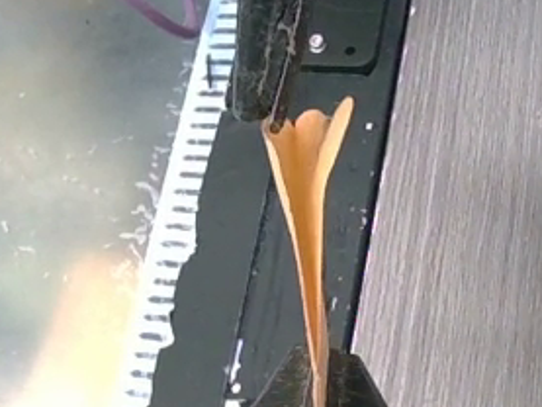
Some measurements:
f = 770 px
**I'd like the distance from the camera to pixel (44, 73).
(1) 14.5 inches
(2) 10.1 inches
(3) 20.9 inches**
(3) 20.9 inches

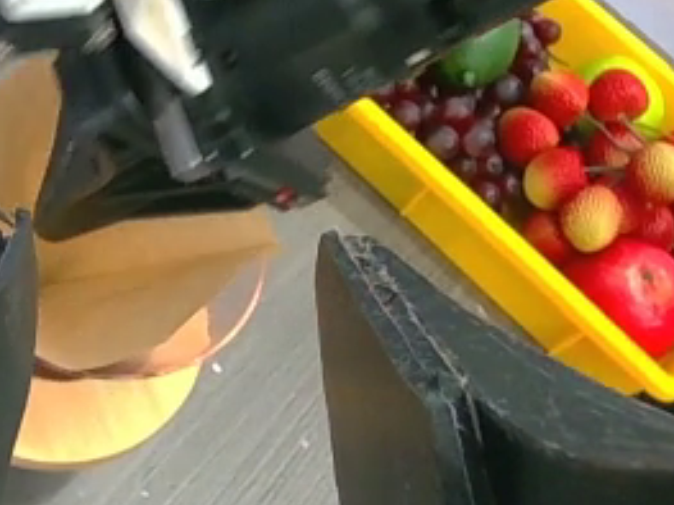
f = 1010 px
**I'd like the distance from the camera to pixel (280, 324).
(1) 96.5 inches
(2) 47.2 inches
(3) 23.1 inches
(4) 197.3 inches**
(3) 23.1 inches

